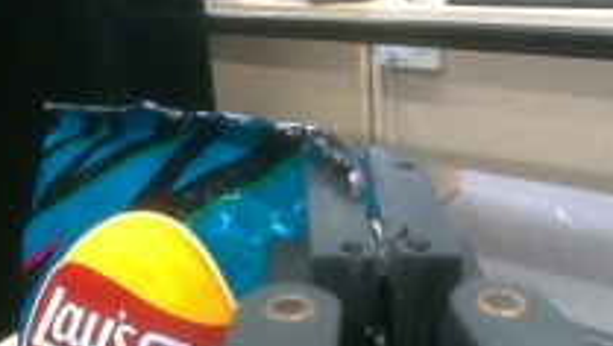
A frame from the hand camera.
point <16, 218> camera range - 55.9 inches
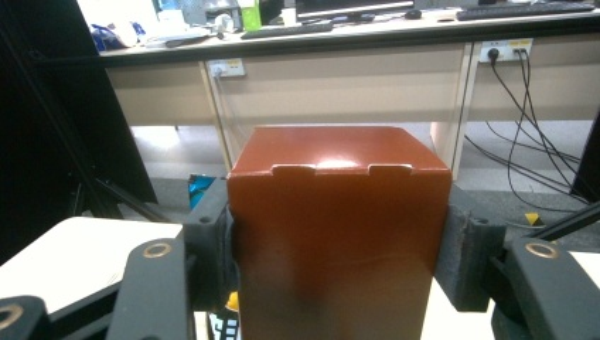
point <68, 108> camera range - 46.4 inches
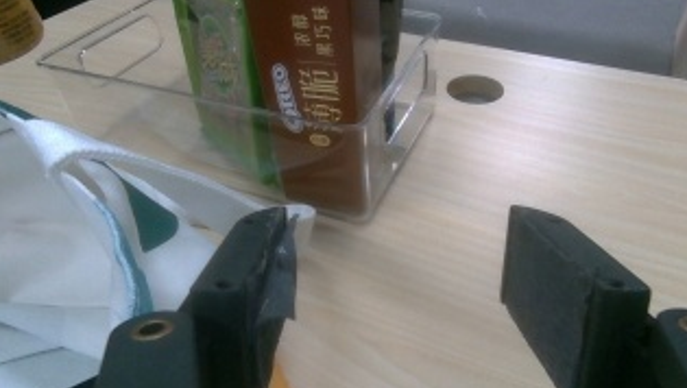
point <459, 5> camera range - 83.6 inches
